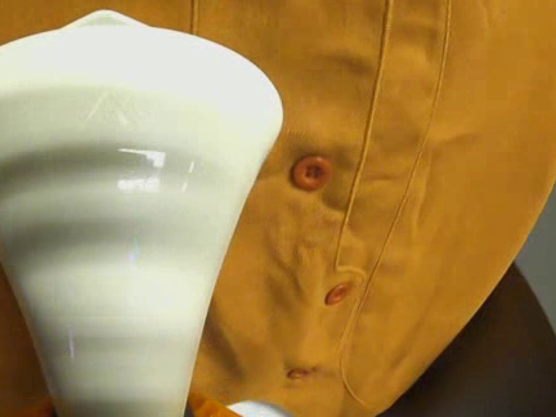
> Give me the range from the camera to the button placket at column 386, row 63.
Approx. 15.1 cm
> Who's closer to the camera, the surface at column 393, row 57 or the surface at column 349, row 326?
The surface at column 393, row 57
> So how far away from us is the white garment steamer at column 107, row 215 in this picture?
Approx. 9.4 cm
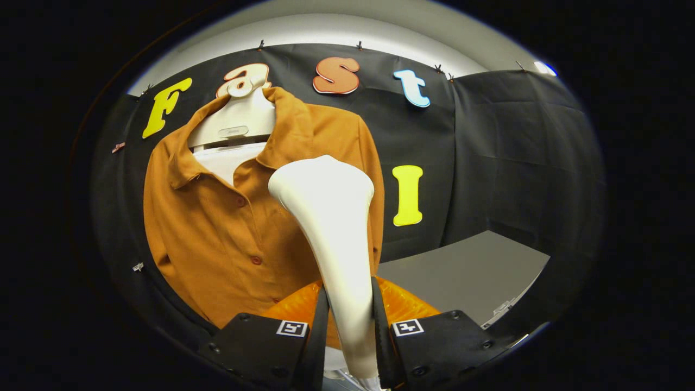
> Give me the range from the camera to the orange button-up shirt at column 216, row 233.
Approx. 19.6 cm
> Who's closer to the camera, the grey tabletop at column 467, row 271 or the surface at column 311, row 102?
The grey tabletop at column 467, row 271
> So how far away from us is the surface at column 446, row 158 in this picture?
Approx. 87.7 cm
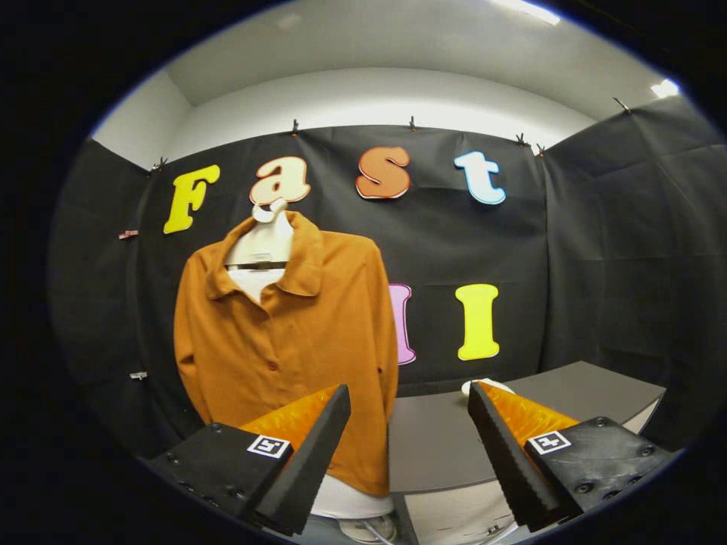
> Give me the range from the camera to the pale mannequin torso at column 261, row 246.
Approx. 42.3 cm
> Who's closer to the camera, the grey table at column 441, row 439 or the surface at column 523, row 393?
The grey table at column 441, row 439
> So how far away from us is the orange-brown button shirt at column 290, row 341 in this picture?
Approx. 38.3 cm
